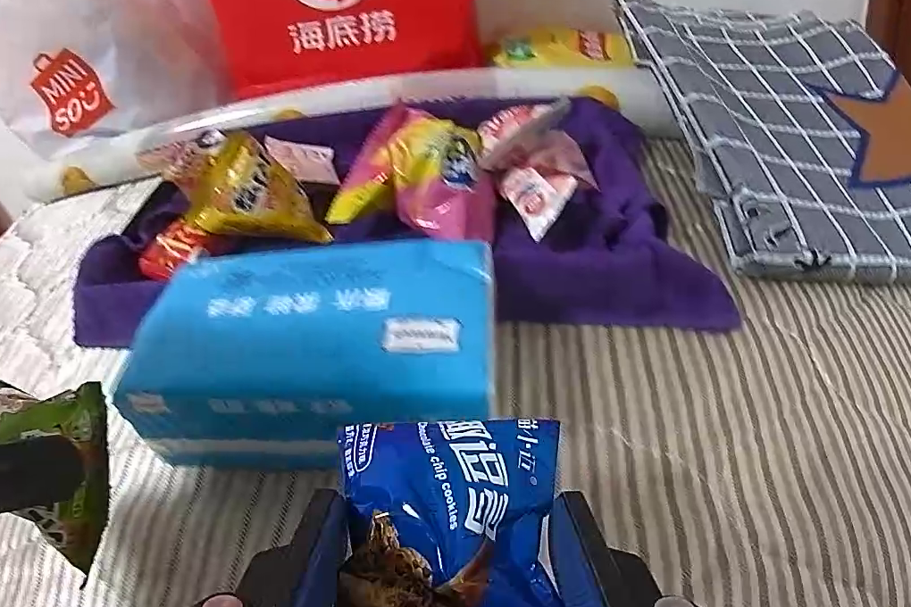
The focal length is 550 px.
Prompt: Should the operator aim the camera further left or right to push the blue tissue pack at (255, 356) out of the frame sooner?
Response: right

Prompt: From which side should air be blown at the blue tissue pack to move it toward the photo's middle, right or left?
Response: left

Prompt: Starting at the middle of the photo, does the path to the purple cloth at (607, 268) head towards or away from the right border?
Response: towards

